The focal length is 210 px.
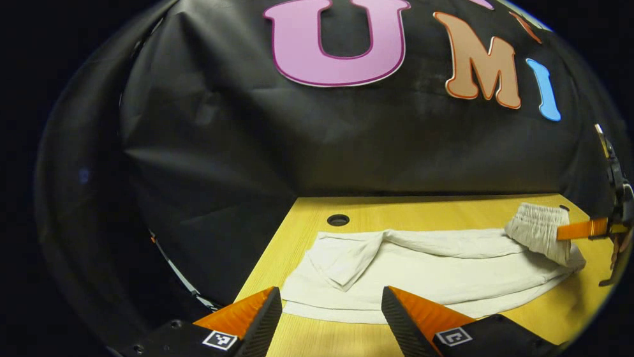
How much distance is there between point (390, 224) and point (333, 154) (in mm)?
228

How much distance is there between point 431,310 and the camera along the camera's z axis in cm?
8.0

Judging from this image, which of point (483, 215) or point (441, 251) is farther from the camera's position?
point (483, 215)

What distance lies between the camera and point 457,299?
0.19 m

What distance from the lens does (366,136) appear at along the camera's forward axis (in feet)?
1.47

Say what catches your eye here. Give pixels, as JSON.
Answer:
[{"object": "waist", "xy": [534, 228]}]

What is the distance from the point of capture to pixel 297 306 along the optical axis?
0.766 ft

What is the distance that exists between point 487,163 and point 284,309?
633 mm

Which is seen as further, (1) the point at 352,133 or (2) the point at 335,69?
(1) the point at 352,133

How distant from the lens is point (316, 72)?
0.37m

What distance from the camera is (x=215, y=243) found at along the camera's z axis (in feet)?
1.75

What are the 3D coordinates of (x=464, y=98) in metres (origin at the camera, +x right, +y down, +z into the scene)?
(0.342, -0.234, 0.361)

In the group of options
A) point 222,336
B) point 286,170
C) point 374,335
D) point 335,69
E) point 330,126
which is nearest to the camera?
point 222,336

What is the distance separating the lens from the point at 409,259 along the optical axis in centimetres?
29.7

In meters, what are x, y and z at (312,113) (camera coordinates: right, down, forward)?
(-0.011, -0.161, 0.424)

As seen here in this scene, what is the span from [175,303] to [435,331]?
737 millimetres

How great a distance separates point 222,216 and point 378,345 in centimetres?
51.7

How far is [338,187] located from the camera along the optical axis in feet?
1.79
